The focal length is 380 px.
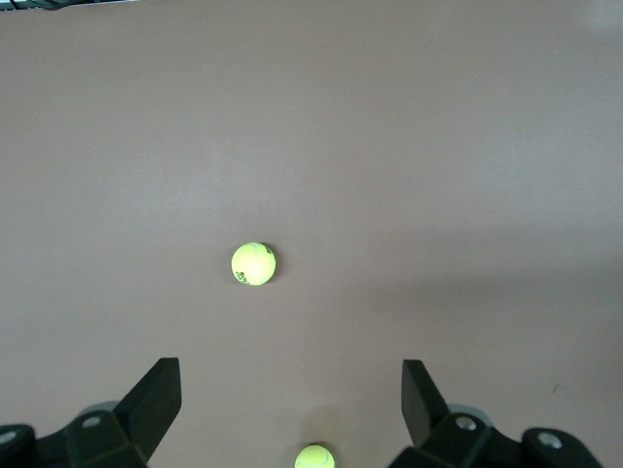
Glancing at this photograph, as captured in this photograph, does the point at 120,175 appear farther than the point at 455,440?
Yes

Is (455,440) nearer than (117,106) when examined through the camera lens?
Yes

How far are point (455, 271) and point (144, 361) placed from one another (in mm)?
556

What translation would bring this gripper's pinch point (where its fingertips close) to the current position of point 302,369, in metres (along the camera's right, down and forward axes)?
(-0.011, 0.163, 0.485)

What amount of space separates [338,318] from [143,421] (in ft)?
1.75

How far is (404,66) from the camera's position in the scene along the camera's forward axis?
1.969 feet

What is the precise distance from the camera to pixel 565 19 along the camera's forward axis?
0.58 m

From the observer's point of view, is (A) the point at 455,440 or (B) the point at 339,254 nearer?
(A) the point at 455,440

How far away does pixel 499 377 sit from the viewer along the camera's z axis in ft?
2.09

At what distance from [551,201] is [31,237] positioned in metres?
0.88

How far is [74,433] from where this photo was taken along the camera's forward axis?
0.10 m

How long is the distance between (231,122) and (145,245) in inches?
9.97

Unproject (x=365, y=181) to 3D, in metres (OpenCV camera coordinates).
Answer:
(0.083, -0.092, 0.618)

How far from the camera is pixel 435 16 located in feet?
1.94

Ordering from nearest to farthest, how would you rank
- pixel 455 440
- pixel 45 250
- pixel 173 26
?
1. pixel 455 440
2. pixel 173 26
3. pixel 45 250

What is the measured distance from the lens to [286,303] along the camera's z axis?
64.0 cm

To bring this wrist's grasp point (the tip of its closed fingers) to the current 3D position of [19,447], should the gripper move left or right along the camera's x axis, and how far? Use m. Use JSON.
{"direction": "left", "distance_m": 0.064}

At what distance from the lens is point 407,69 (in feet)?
1.97

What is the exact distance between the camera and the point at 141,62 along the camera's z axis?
0.61m

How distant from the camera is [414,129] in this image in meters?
0.61

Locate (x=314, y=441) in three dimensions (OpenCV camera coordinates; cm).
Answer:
(0.1, 35.7, 66.0)

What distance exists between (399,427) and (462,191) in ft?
1.37

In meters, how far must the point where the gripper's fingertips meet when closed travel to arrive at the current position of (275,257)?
0.47

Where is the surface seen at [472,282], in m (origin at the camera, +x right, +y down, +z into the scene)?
(0.262, 0.073, 0.625)

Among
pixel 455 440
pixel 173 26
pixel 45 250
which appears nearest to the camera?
pixel 455 440

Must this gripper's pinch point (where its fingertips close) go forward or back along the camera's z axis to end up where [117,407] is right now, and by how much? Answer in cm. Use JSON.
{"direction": "back", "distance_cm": 5.0}

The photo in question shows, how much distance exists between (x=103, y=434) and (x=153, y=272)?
58.7 cm
